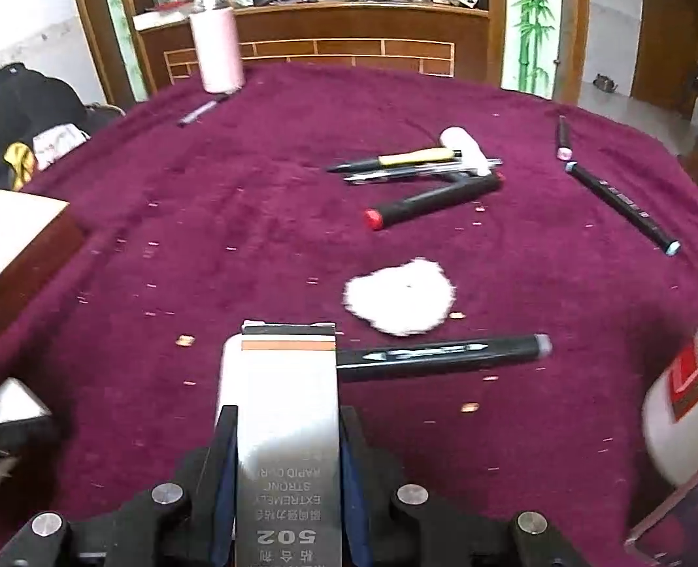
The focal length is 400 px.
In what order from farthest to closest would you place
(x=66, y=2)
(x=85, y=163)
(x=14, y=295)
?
(x=66, y=2), (x=85, y=163), (x=14, y=295)

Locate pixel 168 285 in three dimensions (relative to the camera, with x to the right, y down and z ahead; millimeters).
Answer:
(-125, 0, 259)

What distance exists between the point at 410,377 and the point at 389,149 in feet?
0.88

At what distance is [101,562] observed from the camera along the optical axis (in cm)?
5.1

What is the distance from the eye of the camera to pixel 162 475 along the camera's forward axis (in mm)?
164

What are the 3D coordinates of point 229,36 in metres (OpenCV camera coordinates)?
(-0.167, -0.386, 0.513)

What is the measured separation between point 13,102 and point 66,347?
53.22 inches

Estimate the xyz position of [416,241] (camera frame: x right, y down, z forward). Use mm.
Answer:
(50, -31, 291)

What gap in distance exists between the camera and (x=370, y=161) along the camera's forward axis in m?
0.36

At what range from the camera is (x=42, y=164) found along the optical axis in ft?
3.03

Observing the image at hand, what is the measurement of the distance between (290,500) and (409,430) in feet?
0.36

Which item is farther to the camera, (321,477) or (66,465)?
(66,465)

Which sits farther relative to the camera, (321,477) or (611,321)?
(611,321)

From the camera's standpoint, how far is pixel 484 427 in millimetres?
187

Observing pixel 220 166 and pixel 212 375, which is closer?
pixel 212 375

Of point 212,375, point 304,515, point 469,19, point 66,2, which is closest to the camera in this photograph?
point 304,515

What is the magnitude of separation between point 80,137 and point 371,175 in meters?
1.16

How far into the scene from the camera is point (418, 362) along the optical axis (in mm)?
201

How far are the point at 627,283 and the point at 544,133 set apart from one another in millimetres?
277

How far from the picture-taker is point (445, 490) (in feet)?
0.54

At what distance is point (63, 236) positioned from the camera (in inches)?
10.73

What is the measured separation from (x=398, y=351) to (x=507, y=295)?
0.323 ft

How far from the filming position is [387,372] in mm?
201
